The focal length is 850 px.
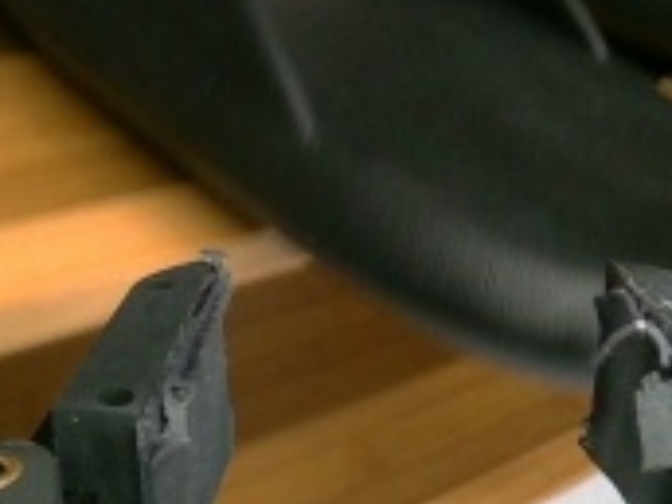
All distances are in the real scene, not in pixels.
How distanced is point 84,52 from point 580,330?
0.120 metres

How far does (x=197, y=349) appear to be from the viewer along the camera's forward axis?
3.41 inches

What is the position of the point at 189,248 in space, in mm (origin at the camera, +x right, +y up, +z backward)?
(-27, 1, -157)

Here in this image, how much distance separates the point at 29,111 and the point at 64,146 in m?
0.016

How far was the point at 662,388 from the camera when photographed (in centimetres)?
8.7

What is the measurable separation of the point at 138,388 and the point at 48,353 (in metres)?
0.320

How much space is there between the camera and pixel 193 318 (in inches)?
3.61

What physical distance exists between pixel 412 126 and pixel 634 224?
0.046 meters

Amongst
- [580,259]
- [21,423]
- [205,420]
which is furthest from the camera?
[21,423]

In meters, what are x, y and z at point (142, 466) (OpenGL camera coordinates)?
(-0.017, -0.019, -0.072)

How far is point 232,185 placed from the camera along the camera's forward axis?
0.533ft

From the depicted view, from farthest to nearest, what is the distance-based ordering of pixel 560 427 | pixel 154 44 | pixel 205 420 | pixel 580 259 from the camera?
pixel 560 427
pixel 154 44
pixel 580 259
pixel 205 420

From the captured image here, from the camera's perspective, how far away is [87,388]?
0.076 metres

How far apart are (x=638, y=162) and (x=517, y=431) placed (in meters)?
0.225

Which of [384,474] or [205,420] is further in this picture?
[384,474]

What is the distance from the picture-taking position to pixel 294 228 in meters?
0.155

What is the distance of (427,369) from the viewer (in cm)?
40.4

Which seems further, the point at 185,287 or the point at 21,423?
the point at 21,423

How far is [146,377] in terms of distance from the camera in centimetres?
7.8

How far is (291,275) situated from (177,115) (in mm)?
276

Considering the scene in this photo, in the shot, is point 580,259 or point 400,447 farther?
point 400,447

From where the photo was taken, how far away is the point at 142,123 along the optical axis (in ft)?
0.587

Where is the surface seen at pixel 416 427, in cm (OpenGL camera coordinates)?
(3.5, -7.8, -37.4)
